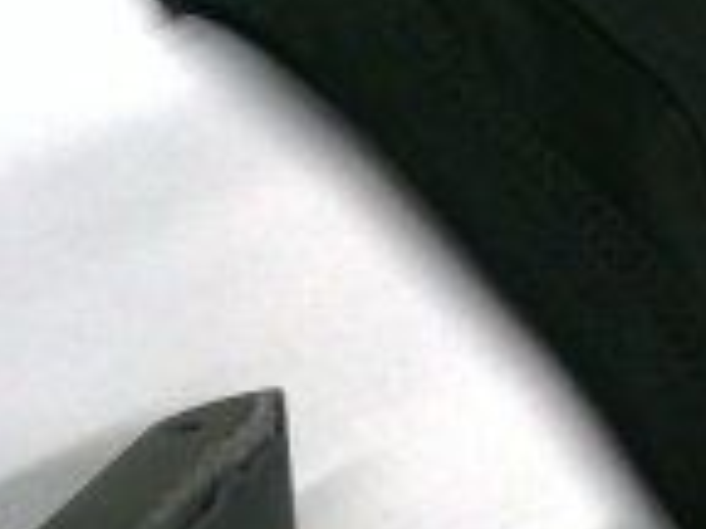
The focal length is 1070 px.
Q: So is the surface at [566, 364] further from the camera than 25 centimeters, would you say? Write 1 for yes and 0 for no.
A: 0
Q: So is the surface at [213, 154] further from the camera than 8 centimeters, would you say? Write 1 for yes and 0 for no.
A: 1
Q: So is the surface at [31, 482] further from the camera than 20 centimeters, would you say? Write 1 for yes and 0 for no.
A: 0
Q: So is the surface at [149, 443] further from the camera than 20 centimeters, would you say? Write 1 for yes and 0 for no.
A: 0
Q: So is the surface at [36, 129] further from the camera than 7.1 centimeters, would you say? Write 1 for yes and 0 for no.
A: 1
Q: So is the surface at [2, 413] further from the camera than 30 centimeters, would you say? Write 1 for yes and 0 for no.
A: 0
